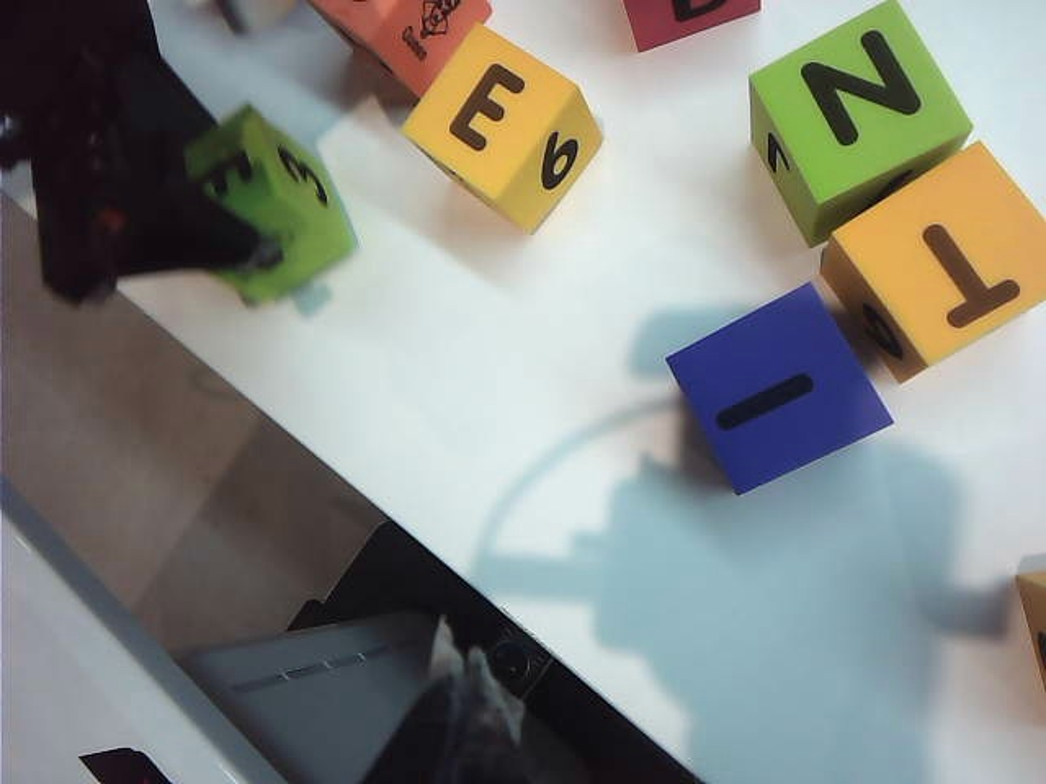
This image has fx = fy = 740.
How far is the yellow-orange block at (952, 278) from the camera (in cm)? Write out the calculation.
Real size ≈ 5.0 cm
Edges: (898, 191), (986, 332)
Size in the image = √((986 - 898)² + (332 - 191)²) = 166 px
Depth = focal length · real size / size in the image = 740 · 5.0 / 166 = 22.3 cm
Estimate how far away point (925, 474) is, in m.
0.27
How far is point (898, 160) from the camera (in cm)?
23.1
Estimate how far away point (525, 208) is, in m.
0.29
